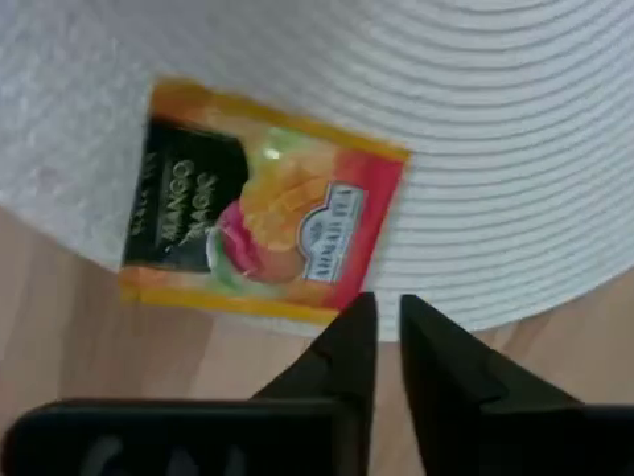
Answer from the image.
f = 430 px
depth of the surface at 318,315 6.0 inches
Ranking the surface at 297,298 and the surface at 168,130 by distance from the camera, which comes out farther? the surface at 297,298
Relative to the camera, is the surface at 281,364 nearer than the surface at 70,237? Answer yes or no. no
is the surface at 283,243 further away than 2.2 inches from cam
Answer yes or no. yes
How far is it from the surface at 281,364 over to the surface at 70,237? 3.2 inches
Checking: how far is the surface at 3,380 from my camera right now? 5.7 inches
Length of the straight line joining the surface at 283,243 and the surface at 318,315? 1.2 inches
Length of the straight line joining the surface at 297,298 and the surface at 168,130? 2.6 inches
